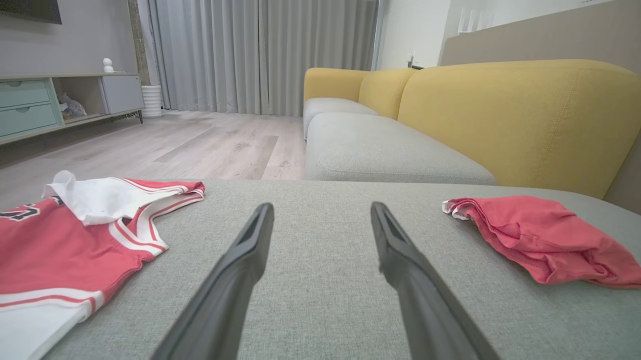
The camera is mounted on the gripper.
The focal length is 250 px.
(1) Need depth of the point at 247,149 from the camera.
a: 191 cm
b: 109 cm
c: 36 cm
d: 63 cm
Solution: a: 191 cm
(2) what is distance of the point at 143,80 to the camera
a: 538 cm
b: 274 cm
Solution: b: 274 cm
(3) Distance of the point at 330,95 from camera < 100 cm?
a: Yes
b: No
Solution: b: No
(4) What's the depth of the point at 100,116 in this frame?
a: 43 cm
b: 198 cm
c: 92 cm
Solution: b: 198 cm
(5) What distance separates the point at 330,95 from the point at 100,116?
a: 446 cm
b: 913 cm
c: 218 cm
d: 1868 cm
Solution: c: 218 cm
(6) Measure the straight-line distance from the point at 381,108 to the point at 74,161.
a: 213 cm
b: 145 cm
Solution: a: 213 cm
